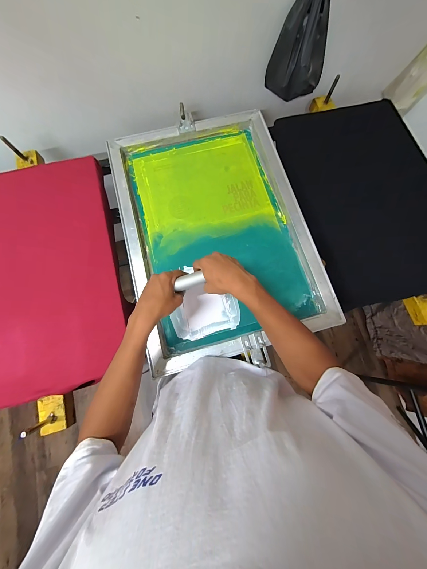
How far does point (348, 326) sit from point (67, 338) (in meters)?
1.48

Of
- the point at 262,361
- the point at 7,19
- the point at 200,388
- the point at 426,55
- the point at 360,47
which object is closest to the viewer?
the point at 200,388

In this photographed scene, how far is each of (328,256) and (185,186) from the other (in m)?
0.46

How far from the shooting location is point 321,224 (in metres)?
0.64

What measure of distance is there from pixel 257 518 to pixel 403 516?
0.10 m

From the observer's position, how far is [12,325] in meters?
0.49

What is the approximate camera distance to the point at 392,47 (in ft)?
2.50

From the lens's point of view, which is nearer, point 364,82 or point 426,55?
point 426,55

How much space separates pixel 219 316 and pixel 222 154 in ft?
1.57

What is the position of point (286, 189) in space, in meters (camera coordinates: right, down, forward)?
(0.202, -0.263, 0.585)

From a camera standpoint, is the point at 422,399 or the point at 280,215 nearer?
the point at 280,215

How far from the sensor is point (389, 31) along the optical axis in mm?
743

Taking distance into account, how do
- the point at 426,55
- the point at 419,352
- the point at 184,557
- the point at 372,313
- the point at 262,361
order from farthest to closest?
the point at 372,313 → the point at 419,352 → the point at 426,55 → the point at 262,361 → the point at 184,557

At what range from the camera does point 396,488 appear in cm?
17.0

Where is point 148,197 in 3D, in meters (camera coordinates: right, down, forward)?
(-0.183, -0.247, 0.597)

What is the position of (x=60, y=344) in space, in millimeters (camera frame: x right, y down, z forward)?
(-364, 142, 503)

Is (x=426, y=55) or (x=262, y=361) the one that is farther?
(x=426, y=55)

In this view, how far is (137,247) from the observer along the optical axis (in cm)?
53.9

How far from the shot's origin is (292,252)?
0.56 metres

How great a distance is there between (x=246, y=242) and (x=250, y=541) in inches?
20.44

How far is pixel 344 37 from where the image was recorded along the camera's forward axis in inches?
31.94

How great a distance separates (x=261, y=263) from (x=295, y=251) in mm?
96

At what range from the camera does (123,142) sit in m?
0.62
